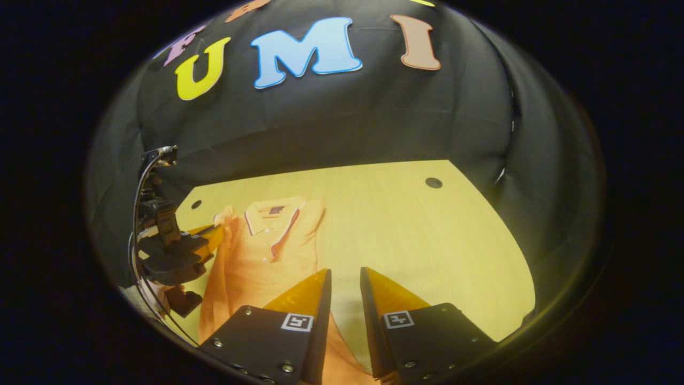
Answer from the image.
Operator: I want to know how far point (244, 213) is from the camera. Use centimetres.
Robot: ~42.6 centimetres
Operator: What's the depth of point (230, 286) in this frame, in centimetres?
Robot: ~24.4 centimetres
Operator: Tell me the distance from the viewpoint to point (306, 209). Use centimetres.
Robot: ~40.3 centimetres
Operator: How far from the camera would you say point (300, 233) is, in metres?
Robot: ~0.353 metres
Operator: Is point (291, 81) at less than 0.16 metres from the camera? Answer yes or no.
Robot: no
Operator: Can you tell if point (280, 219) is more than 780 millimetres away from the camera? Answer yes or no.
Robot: no
